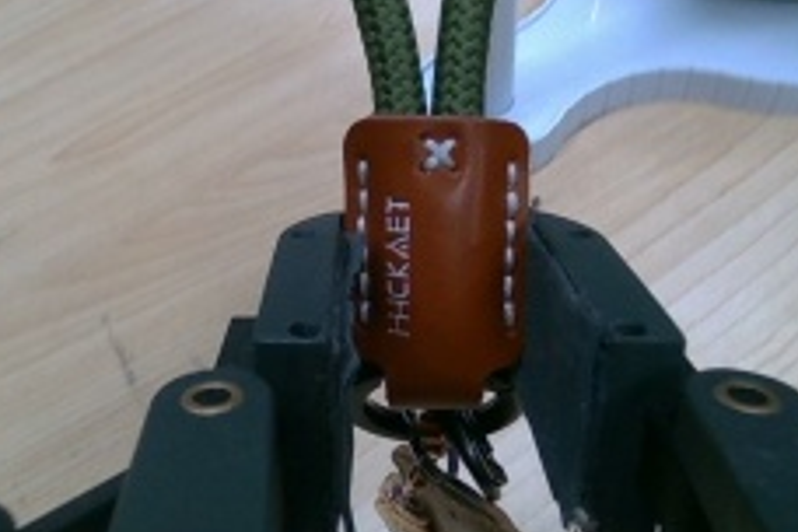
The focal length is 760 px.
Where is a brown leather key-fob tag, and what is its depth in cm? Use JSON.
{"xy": [435, 169], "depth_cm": 8.7}
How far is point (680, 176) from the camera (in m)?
0.265
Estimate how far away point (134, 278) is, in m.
0.264
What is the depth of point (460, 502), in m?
0.096
